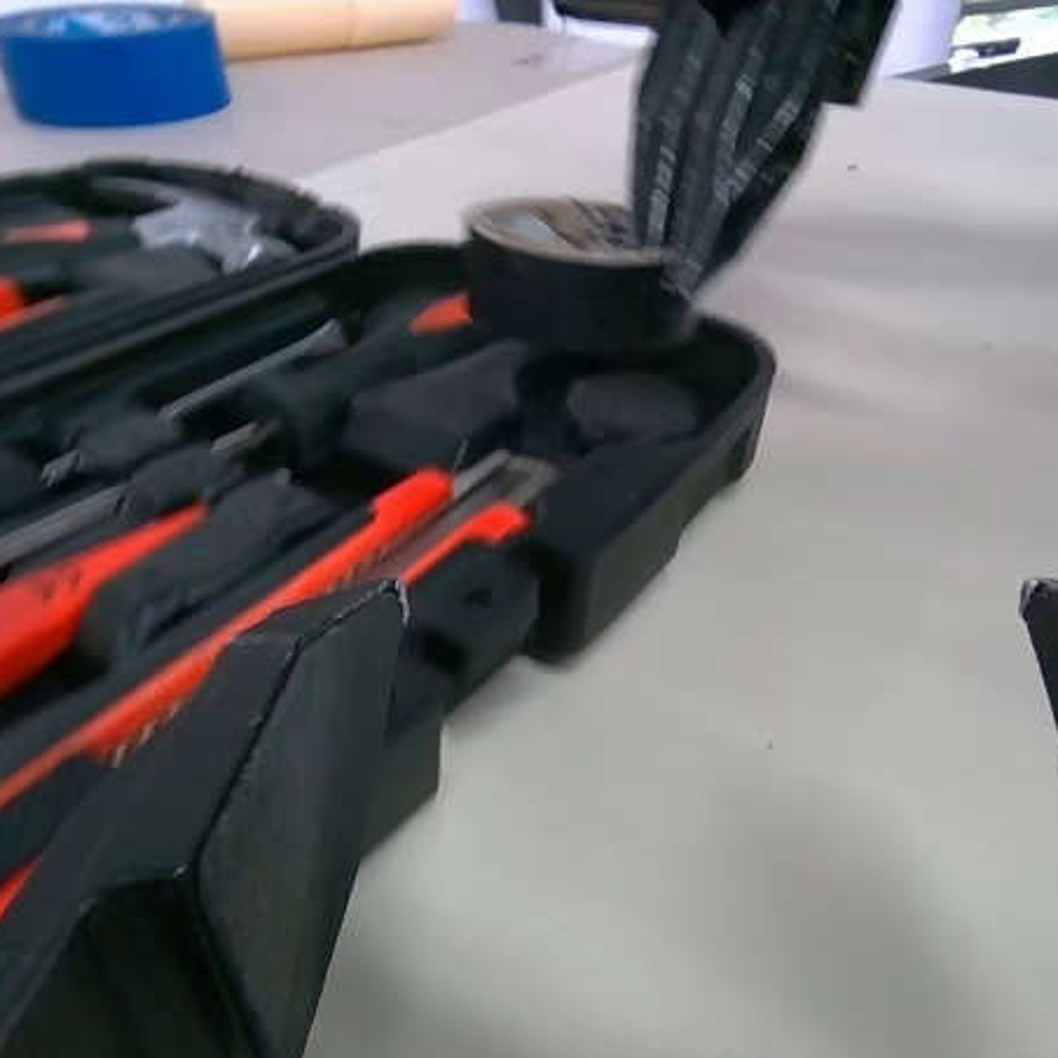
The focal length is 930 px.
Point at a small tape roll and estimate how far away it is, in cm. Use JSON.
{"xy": [560, 275], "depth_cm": 16.9}
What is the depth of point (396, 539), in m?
0.178
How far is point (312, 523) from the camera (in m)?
0.177
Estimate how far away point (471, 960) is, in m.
0.128
